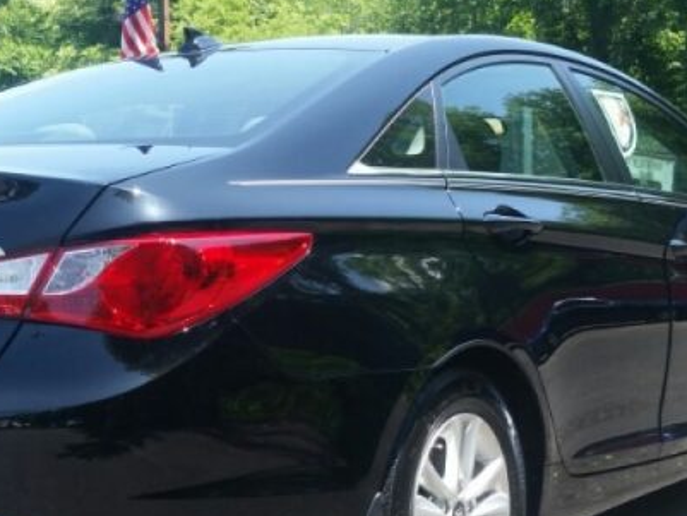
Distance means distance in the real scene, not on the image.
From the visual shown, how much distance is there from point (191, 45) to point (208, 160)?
151 centimetres

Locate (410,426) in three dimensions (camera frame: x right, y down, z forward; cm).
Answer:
(15, 39, 362)

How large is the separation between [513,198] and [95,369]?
151 cm

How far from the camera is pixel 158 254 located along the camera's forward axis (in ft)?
10.4

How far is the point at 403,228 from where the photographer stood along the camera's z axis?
3701 mm

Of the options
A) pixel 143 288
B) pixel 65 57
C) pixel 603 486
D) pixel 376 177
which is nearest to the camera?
pixel 143 288

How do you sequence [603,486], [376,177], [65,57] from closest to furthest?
[376,177] → [603,486] → [65,57]

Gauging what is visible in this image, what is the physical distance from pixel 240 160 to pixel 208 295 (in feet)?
1.40

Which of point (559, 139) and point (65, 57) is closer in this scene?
point (559, 139)

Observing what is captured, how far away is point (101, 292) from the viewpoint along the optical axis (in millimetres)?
3132

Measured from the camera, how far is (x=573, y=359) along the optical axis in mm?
4294

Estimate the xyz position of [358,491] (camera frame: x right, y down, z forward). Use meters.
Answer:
(0.03, 0.51, 3.44)

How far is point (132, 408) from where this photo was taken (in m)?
3.09

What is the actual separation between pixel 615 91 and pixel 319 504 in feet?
7.71

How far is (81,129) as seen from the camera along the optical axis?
4009 mm

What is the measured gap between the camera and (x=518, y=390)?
414cm

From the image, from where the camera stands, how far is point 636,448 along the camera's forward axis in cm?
471

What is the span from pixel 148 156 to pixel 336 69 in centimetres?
78

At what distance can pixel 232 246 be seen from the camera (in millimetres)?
3275

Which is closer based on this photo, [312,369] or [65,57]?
[312,369]

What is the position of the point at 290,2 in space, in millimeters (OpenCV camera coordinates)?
(-2175, -10355, 64404)

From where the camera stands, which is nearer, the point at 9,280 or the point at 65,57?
the point at 9,280

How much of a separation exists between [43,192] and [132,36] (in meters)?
18.0
